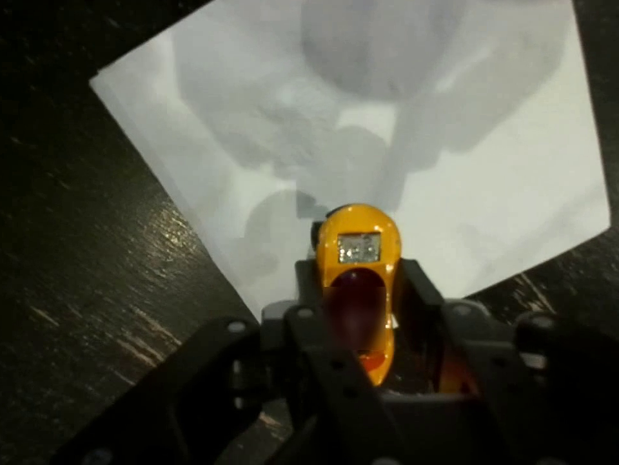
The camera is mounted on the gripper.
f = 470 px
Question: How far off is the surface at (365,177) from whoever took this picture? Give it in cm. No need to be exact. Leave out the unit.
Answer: 20

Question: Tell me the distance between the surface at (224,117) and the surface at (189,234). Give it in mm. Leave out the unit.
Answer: 52

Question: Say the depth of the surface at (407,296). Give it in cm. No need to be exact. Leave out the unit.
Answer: 16

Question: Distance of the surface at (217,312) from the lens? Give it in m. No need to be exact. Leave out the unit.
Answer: 0.22

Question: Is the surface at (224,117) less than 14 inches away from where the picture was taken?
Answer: yes

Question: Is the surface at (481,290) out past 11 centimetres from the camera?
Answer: yes

